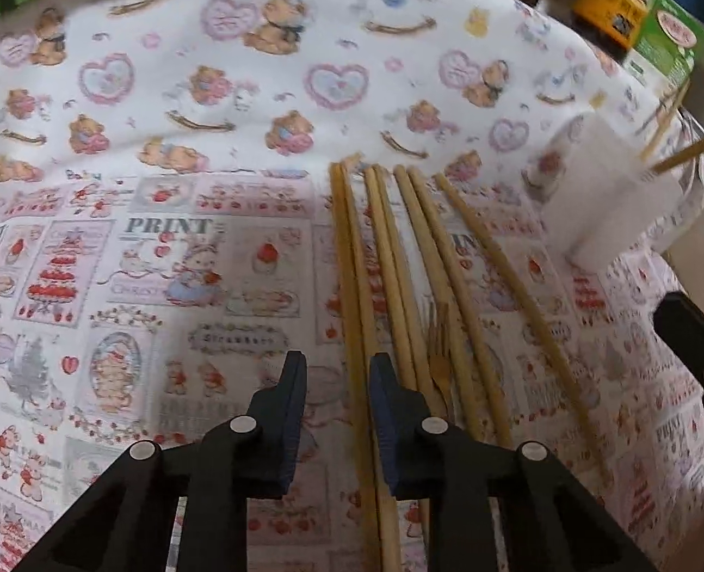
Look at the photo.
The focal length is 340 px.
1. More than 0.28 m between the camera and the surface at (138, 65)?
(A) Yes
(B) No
B
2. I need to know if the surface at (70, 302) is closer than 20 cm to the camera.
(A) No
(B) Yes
B
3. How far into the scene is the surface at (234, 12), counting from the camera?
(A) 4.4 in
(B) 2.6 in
A
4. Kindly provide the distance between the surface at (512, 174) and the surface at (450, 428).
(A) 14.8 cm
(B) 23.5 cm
B
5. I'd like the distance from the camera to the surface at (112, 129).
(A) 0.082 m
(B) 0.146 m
B
